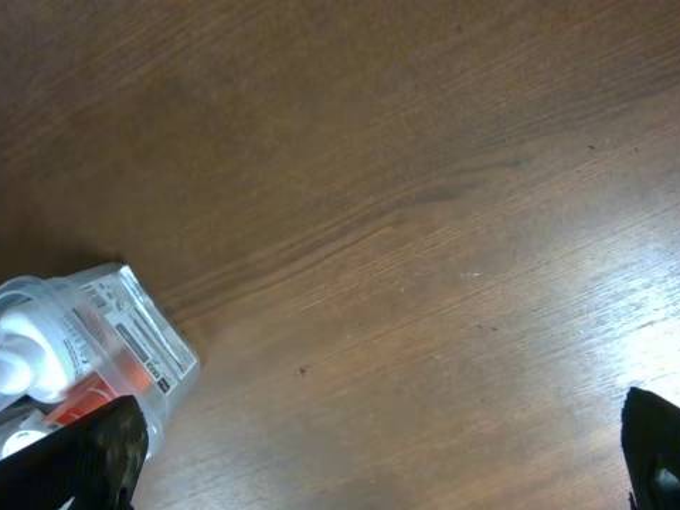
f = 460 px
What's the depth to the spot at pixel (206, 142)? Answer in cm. 33.8 cm
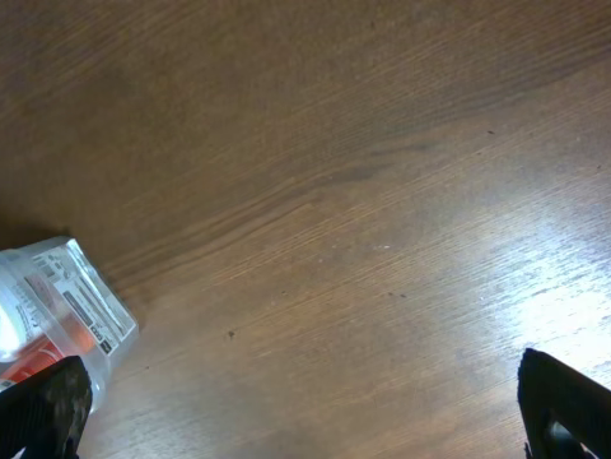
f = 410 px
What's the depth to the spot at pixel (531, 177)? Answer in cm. 33.1 cm
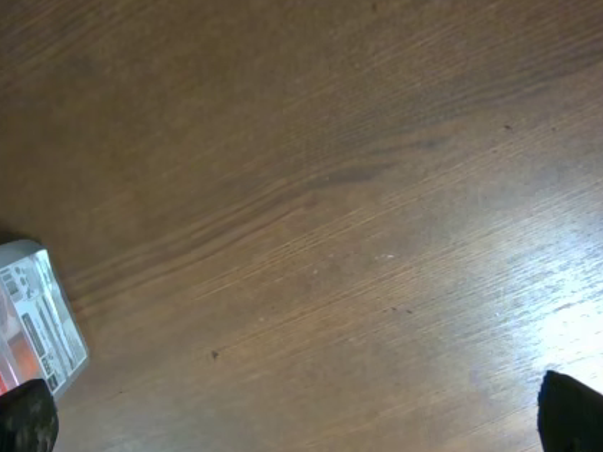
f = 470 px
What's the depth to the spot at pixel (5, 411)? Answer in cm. 7.5 cm
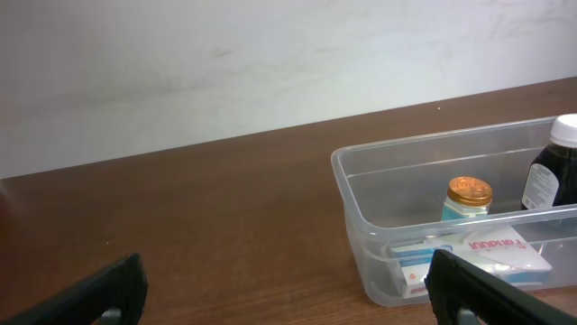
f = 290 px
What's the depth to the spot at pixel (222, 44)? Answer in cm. 54.2 cm
